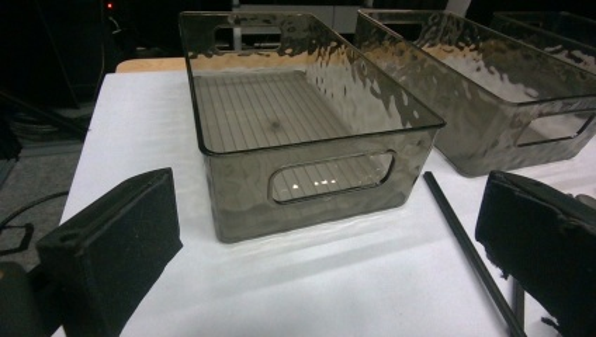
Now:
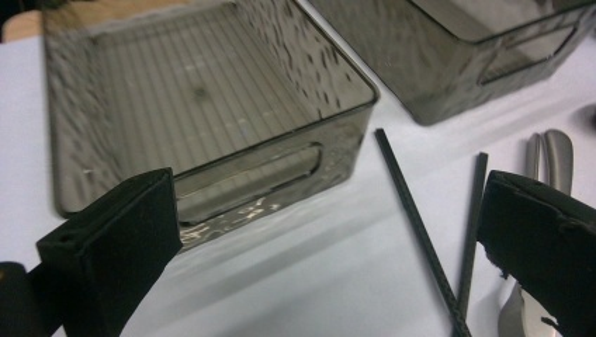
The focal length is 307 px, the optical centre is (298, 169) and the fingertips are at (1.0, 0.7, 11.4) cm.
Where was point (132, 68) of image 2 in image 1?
[220, 101]
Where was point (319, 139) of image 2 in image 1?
[394, 147]
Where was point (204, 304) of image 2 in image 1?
[273, 282]
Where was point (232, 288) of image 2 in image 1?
[300, 273]
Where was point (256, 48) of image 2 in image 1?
[322, 103]
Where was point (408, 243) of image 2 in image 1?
[458, 262]
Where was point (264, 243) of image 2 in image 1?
[329, 242]
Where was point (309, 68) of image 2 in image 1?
[374, 115]
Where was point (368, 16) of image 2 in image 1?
[420, 87]
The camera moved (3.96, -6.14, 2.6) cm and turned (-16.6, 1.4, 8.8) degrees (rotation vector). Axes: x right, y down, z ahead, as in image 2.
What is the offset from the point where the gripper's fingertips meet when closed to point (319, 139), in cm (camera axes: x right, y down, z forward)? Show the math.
Match in image 1: (394, 147)
Lens distortion: small
With the camera's turn undone = (394, 147) rotated by (16.6, -1.4, -8.8) degrees = (381, 39)
Parallax in y = 39 - 139 = -100 px
Pixels from centre = 39 - 169 = -130 px
Depth = (focal length · move down - pixels from centre · move ahead) / parallax = (307 · (-6.14) - (-130) · 2.6) / (-100) = (-1884.98 - (-338)) / (-100) = -1546.98 / (-100) = 15.5 cm
Right of the camera = (x - centre x) · depth / focal length = (319 - 298) · 15.5 / 307 = 1.1 cm
Down from the camera = (y - centre y) · depth / focal length = (139 - 169) · 15.5 / 307 = -1.5 cm
Offset = (right, down, depth) - fingertips = (1.1, -1.5, 15.5) - (1.0, 0.7, 11.4) = (0.1, -2.2, 4.1) cm
Would closing now pinch that exact spot? no
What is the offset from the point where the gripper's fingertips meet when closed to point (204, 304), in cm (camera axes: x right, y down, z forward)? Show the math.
Match in image 1: (273, 282)
Lens distortion: small
With the camera's turn undone = (273, 282) rotated by (16.6, -1.4, -8.8) degrees = (277, 192)
Parallax in y = 192 - 304 = -112 px
Pixels from centre = 192 - 169 = 23 px
Depth = (focal length · move down - pixels from centre · move ahead) / parallax = (307 · (-6.14) - 23 · 2.6) / (-112) = (-1884.98 - 59.8) / (-112) = -1944.78 / (-112) = 17.4 cm
Right of the camera = (x - centre x) · depth / focal length = (204 - 298) · 17.4 / 307 = -5.3 cm
Down from the camera = (y - centre y) · depth / focal length = (304 - 169) · 17.4 / 307 = 7.7 cm
Offset = (right, down, depth) - fingertips = (-5.3, 7.7, 17.4) - (1.0, 0.7, 11.4) = (-6.3, 7.0, 6.0) cm
Would closing now pinch that exact spot? no
